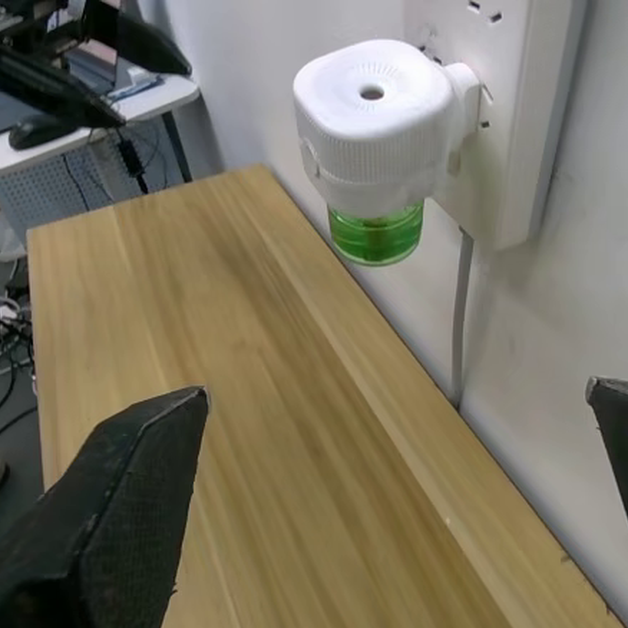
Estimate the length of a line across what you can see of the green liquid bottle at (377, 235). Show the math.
Actual size ≈ 3.6 cm
Edges: (333, 238), (420, 233)
Size in the image = √((420 - 333)² + (238 - 233)²) = 87 px
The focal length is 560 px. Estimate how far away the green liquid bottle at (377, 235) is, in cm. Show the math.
Distance from the camera = focal length × actual size / size in the image = 560 × 3.6 / 87 = 23.2 cm
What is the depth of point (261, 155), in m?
0.74
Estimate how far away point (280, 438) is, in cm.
42.0
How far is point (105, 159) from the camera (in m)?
0.94
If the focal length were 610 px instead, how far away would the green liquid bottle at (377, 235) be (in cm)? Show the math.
Distance from the camera = focal length × actual size / size in the image = 610 × 3.6 / 87 = 25.2 cm
